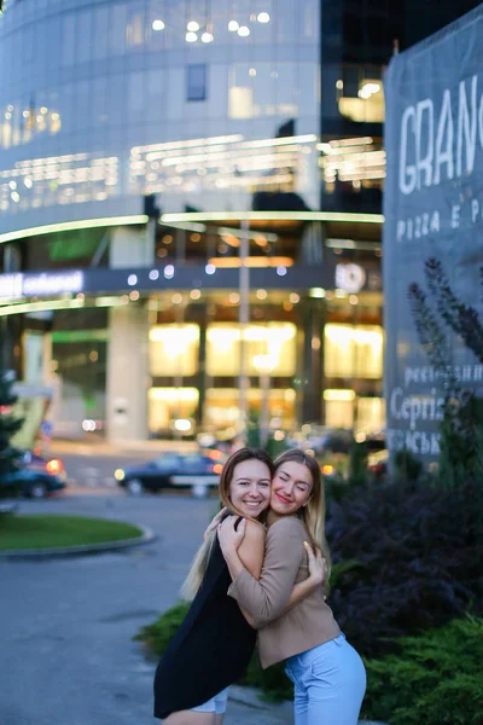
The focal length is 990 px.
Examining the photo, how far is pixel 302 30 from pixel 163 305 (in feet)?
60.1

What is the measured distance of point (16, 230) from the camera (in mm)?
24531

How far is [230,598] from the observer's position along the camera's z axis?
12.5ft

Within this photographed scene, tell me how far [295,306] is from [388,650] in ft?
176

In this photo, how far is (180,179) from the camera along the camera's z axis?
5372 cm

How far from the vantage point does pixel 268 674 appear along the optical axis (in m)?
7.41

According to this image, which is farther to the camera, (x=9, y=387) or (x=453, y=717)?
(x=9, y=387)

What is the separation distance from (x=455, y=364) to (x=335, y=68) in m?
45.0

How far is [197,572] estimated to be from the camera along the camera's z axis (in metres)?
4.01

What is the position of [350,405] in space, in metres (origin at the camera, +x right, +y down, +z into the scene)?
(6.94, 2.72, 62.75)

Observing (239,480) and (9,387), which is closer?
(239,480)

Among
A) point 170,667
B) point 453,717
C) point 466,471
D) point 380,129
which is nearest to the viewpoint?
point 170,667

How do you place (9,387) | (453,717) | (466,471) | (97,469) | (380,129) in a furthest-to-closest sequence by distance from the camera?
(380,129) → (97,469) → (9,387) → (466,471) → (453,717)

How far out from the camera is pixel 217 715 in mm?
3873

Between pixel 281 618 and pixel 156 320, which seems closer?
pixel 281 618

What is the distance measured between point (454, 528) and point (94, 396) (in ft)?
186

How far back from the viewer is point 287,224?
56250mm

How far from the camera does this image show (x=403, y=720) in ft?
20.5

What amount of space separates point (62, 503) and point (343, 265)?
2942 centimetres

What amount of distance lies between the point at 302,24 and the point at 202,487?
30.1m

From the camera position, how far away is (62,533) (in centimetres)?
1859

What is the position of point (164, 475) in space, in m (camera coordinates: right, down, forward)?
(-2.59, 3.82, 33.41)

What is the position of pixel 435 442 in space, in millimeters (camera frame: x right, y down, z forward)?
(2174, 901, 11078)
